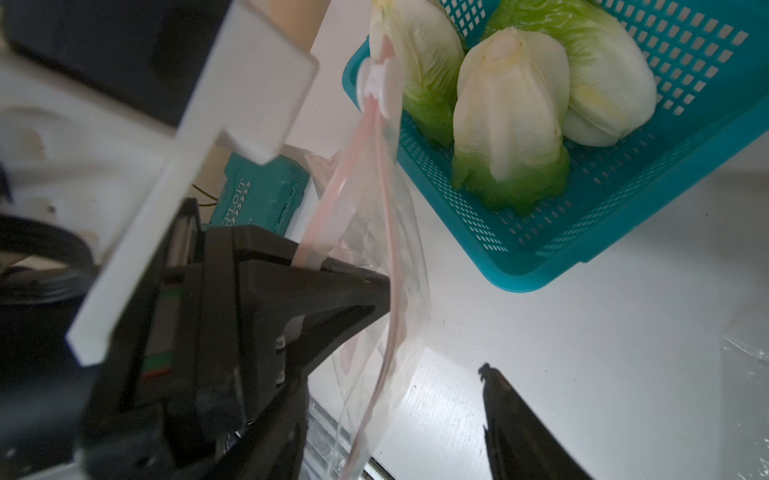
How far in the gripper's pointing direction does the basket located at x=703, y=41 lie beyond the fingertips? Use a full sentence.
The remaining forward travel before the fingers are even with the basket is 20.5 cm.
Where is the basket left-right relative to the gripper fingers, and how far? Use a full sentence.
I need to move sideways to line up with the basket, and the move is 25.6 cm to the right.
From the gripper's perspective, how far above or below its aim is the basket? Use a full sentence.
Aligning the fingers with the basket, as seen in the wrist camera, takes a vertical move of 12.3 cm up.
